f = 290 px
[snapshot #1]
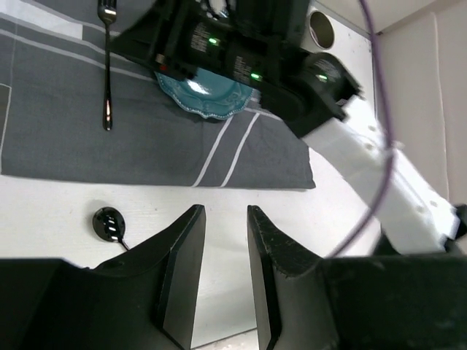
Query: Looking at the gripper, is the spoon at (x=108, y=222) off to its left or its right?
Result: Left
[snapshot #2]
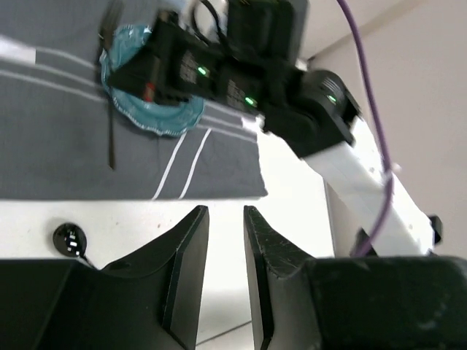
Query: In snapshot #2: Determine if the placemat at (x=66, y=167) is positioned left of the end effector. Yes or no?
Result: Yes
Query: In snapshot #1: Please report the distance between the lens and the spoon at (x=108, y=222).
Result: 36.0 centimetres
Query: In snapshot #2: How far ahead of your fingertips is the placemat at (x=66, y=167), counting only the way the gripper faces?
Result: 18.0 centimetres
